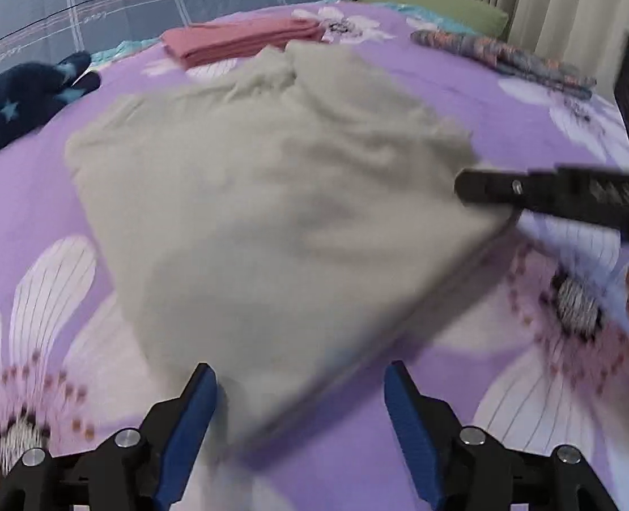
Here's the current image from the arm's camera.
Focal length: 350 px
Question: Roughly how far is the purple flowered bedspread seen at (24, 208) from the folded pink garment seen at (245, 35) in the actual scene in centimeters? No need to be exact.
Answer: 32

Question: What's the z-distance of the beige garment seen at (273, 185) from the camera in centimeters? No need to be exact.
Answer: 17

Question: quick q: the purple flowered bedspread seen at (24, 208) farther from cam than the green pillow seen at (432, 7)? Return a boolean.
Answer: False

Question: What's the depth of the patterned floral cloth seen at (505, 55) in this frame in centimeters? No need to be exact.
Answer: 34

